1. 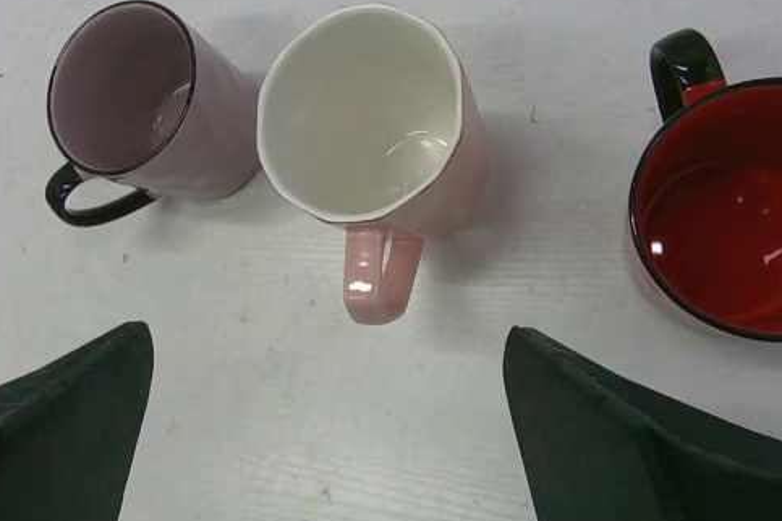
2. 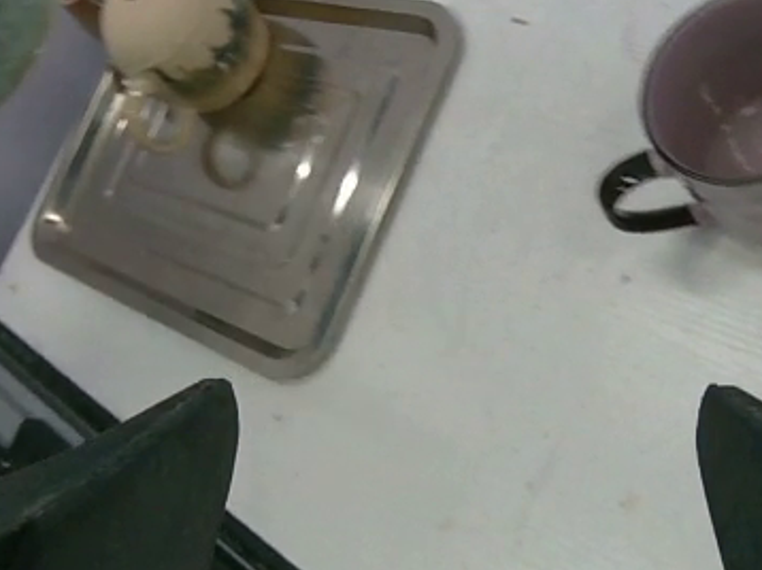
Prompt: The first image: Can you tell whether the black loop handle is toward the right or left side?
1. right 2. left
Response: 1. right

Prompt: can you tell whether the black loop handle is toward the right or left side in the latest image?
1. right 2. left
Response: 1. right

